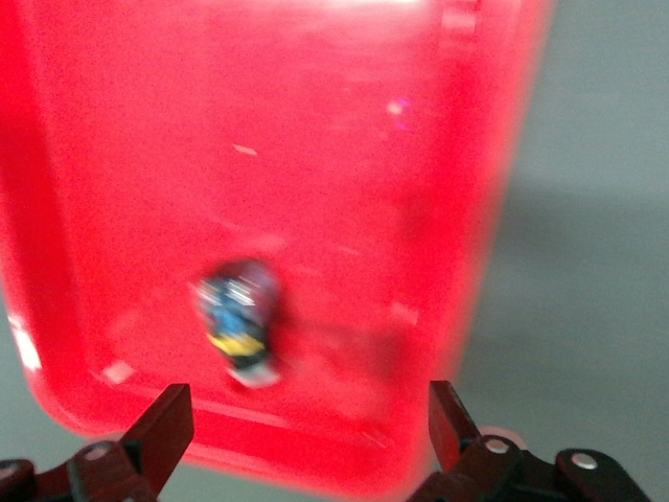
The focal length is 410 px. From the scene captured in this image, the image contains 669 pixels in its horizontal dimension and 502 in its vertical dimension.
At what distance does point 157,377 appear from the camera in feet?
0.965

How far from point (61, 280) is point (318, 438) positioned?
20.5cm

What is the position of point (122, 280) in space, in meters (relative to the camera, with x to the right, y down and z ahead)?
(-0.142, 0.017, 0.266)

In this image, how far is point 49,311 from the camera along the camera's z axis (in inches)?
10.68

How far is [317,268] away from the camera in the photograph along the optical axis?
23.7 cm

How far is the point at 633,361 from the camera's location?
223 millimetres

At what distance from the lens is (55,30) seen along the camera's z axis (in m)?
0.210

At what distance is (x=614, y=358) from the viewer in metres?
0.225

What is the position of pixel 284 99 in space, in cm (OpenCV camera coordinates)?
(-2.7, -7.8, 20.3)

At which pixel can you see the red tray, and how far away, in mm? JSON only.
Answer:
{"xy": [272, 126], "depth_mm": 210}

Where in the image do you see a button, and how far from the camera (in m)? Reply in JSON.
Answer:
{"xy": [240, 319], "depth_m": 0.227}

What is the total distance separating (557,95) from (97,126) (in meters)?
0.239

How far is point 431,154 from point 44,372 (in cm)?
29.5

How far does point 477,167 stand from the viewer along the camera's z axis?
182 mm

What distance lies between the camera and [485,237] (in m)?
0.212

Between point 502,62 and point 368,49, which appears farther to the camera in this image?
point 368,49

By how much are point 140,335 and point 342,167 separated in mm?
187

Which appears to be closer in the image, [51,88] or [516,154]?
[516,154]

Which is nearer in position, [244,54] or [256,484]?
[244,54]
